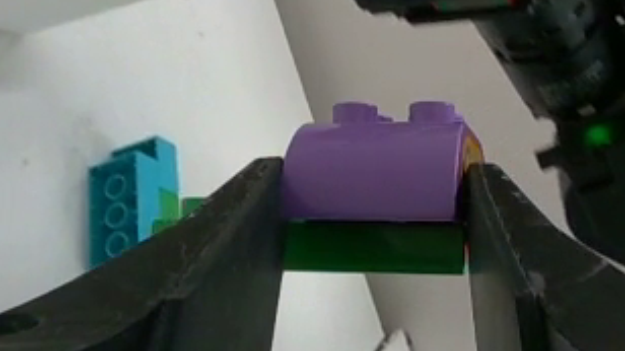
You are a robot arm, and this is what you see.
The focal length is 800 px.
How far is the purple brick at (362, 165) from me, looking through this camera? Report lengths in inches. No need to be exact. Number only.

6

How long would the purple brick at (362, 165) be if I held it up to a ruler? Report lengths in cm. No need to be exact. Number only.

3

